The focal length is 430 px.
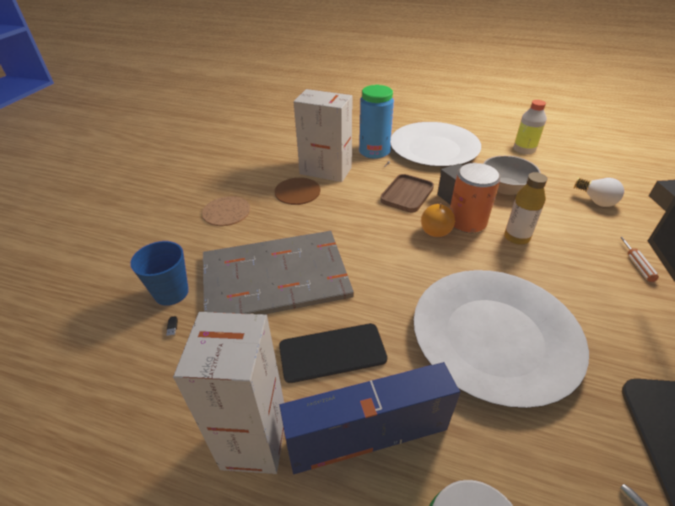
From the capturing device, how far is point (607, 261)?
0.743m

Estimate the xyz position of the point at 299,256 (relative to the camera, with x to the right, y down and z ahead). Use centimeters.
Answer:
(-6.5, 0.7, 74.4)

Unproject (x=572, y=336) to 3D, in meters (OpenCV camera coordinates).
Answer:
(0.334, 0.118, 0.608)

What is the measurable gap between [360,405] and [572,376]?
0.988ft

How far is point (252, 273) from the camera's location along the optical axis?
0.715 m

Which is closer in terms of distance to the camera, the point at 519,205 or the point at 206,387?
the point at 206,387

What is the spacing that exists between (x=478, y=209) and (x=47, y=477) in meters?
0.727

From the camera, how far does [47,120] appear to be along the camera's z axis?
1.187 metres

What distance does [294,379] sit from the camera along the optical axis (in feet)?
1.880

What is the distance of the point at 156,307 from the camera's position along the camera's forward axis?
680mm

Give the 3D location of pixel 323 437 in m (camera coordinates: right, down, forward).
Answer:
(-0.015, 0.193, 0.448)

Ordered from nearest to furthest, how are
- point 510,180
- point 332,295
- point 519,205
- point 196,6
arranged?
point 332,295 → point 519,205 → point 510,180 → point 196,6

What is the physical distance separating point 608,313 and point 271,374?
1.749 feet

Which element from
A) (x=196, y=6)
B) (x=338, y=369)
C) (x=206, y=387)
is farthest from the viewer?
(x=196, y=6)

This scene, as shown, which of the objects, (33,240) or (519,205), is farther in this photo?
(33,240)

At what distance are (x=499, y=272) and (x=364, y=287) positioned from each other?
0.223 metres

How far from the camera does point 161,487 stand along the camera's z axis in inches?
19.04

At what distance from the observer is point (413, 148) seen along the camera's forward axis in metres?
1.035

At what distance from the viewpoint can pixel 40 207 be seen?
34.75 inches

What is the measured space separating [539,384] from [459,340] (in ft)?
0.379

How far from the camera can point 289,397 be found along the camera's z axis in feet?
1.844

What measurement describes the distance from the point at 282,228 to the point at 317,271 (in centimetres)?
15.0
